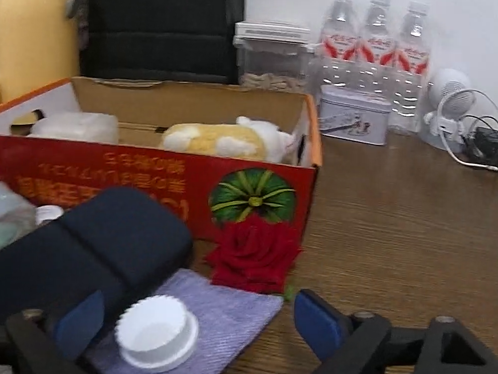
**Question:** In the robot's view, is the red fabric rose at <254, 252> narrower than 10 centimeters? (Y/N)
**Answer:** Y.

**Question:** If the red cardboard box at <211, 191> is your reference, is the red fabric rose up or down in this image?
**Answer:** Down.

